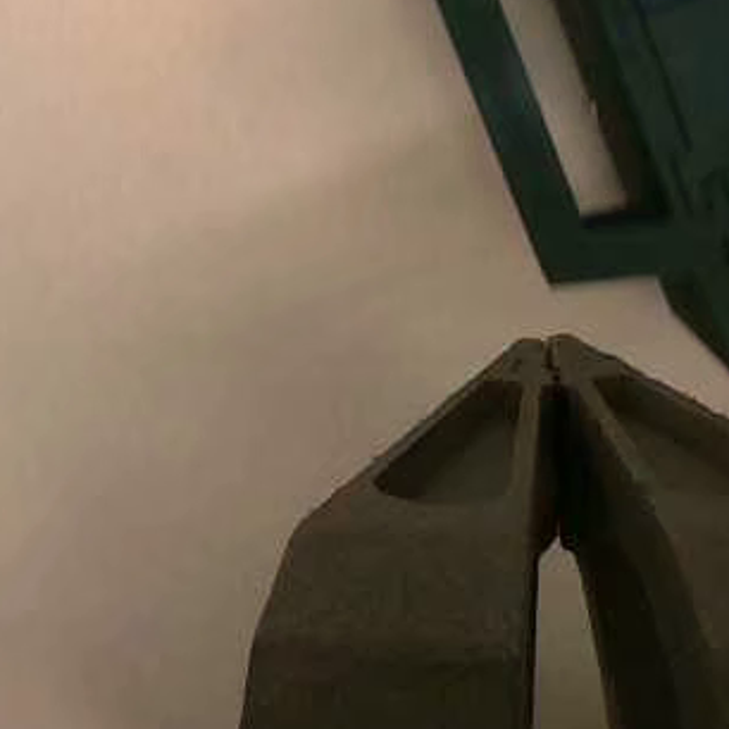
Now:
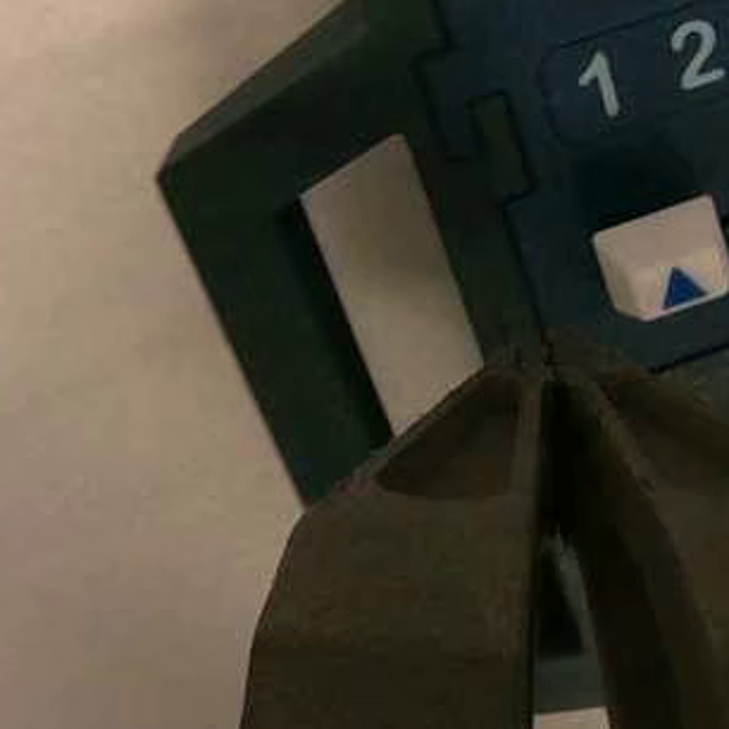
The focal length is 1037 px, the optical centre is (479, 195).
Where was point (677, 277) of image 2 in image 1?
out of view
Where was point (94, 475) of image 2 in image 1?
[304, 244]
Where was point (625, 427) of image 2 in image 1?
on the gripper
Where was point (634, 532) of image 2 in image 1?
on the gripper
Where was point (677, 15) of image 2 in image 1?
out of view
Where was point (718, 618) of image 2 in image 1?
on the gripper
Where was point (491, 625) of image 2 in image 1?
on the gripper
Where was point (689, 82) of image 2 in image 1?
out of view
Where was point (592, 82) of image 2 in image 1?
out of view
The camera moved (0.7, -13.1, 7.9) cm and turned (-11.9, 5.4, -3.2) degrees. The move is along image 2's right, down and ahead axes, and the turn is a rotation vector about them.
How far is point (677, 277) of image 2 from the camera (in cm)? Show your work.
In image 1: out of view, so can't triangulate
Depth ≈ 14.9 cm
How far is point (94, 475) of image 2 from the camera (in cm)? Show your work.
In image 1: (304, 244)
Lens distortion: small
With the camera's turn undone = (304, 244) rotated by (11.9, -5.4, 3.2) degrees = (202, 13)
Parallax in y = 13 - 475 = -462 px
Pixels from centre = 13 - 195 = -182 px
Depth = (focal length · move down - pixels from centre · move ahead) / parallax = (1037 · (-13.1) - (-182) · 7.9) / (-462) = (-13584.7 - (-1437.8)) / (-462) = -12146.9 / (-462) = 26.3 cm
